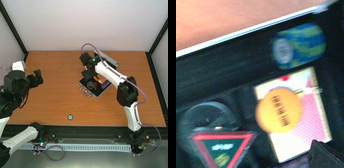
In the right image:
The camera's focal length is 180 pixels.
Is the gap between the fingertips and the blue chip located at (x=298, y=45) smaller than 6.2 cm?
A. Yes
B. No
Answer: B. No
Should the hand be moved left or right to match up with the pink-white card pack located at (x=309, y=124)?
A. left
B. right
Answer: B. right
Which way to the orange disc located at (x=278, y=110) from the tool tip, left or right?
A. left
B. right
Answer: B. right
Determine the axial distance between the fingertips and the pink-white card pack located at (x=309, y=124).
A. 19 cm
B. 38 cm
C. 9 cm
D. 4 cm
Answer: C. 9 cm
tool tip to the black-red triangle located at (x=221, y=152), distance please
A. 10 cm
B. 6 cm
C. 3 cm
Answer: A. 10 cm
What is the projected distance from the fingertips to the orange disc located at (x=278, y=110) along the approach direction?
A. 4 cm
B. 9 cm
Answer: B. 9 cm
